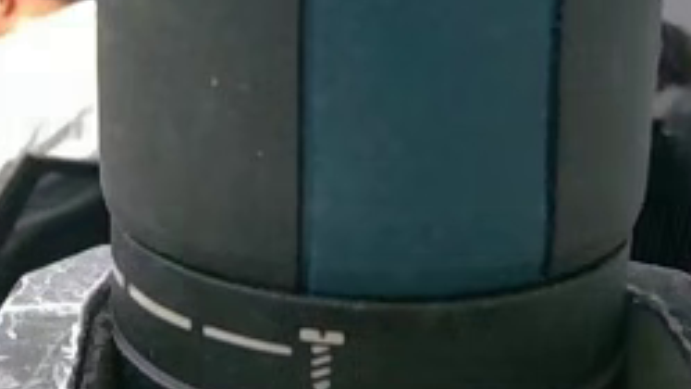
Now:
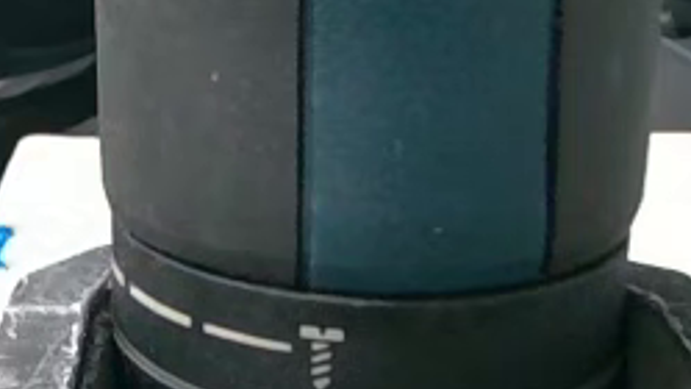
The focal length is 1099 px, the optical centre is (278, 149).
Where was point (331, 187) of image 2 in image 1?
moved
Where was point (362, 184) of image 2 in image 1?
moved
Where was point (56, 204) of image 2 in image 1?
out of view
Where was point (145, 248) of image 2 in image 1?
on the gripper
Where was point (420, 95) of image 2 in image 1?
moved
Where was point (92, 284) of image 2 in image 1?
on the gripper
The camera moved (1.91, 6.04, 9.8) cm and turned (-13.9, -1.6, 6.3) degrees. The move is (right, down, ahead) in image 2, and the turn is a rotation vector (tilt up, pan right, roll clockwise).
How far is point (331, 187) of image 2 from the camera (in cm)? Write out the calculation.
Same point in image 1: it moved, so can't triangulate
Estimated depth ≈ 6.8 cm
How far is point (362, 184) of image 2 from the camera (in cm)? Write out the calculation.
Same point in image 1: it moved, so can't triangulate
Estimated depth ≈ 6.8 cm
